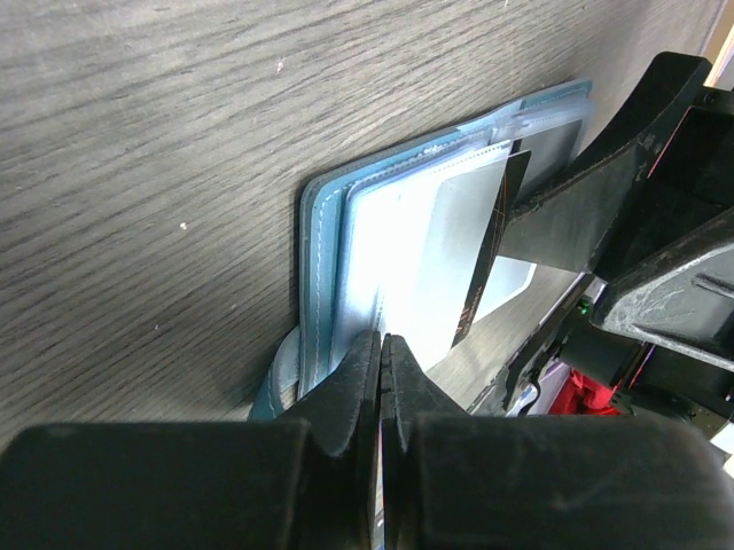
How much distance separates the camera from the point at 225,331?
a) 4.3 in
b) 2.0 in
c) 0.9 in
a
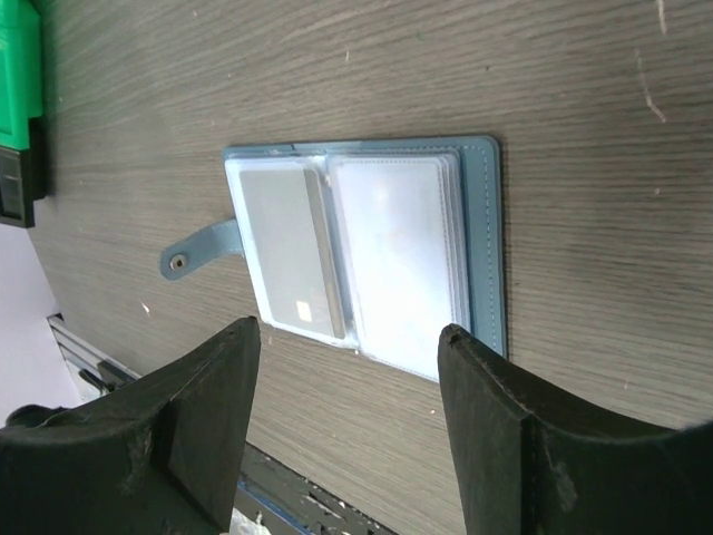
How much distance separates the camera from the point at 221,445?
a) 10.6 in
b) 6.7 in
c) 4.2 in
c
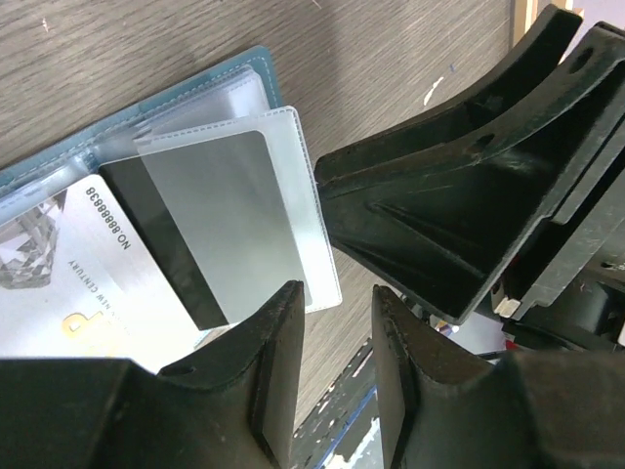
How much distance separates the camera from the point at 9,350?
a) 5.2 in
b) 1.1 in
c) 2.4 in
a
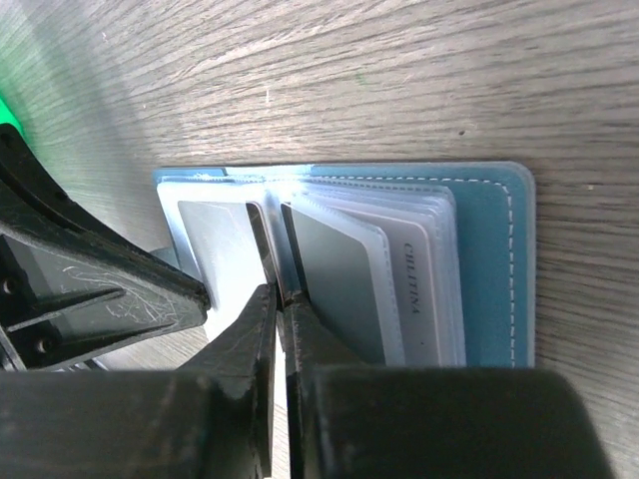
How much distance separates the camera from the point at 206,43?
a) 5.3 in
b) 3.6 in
a
